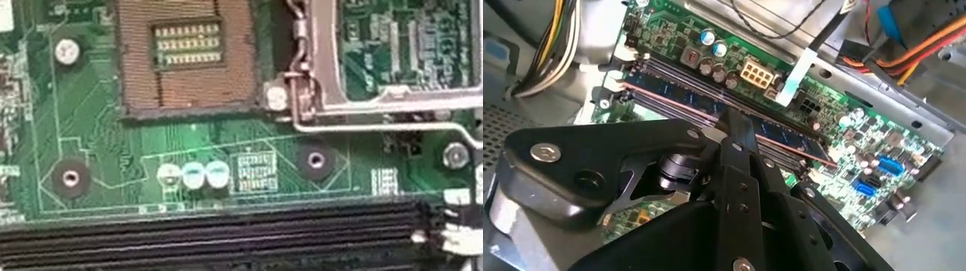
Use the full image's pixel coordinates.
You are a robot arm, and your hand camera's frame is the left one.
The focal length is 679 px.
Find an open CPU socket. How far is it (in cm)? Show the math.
Position in the image: (187, 45)
Opposite edges: (118, 51), (253, 43)
Size in pixels = √((253 - 118)² + (51 - 43)²) = 135 px
True size ≈ 4.0 cm
Distance from the camera = focal length · true size / size in pixels = 679 · 4.0 / 135 = 20.1 cm
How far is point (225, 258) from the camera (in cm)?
20.4
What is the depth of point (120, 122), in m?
0.204
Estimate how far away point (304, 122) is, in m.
0.204
